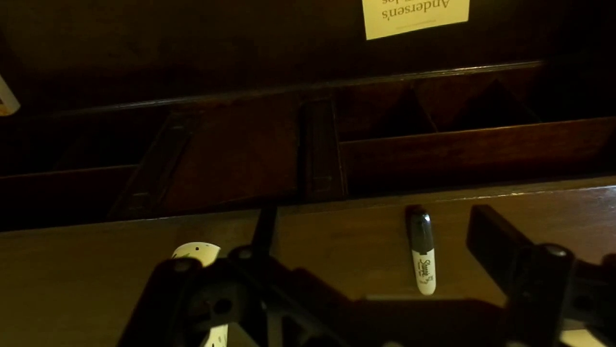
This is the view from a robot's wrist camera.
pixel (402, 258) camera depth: 38 centimetres
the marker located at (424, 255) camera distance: 37 centimetres
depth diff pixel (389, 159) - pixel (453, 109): -11 centimetres
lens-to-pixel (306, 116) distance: 49 centimetres
